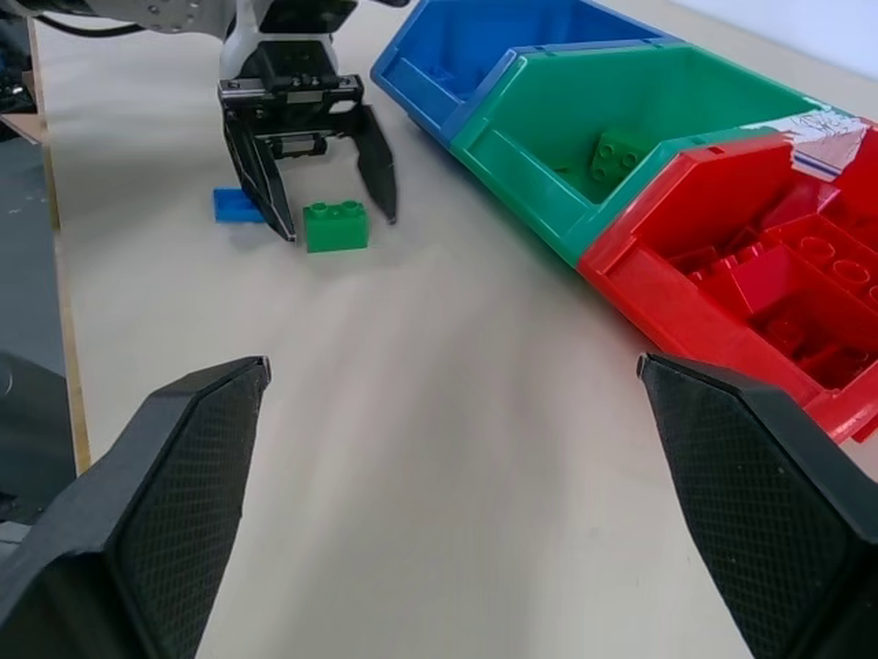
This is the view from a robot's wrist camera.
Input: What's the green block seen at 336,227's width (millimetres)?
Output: That'd be about 32 mm.
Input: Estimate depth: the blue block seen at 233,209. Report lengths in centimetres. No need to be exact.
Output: It's 29 cm away.
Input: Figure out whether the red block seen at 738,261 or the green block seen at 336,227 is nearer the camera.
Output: Going with the red block.
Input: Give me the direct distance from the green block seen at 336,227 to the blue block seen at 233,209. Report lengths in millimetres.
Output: About 59 mm apart.
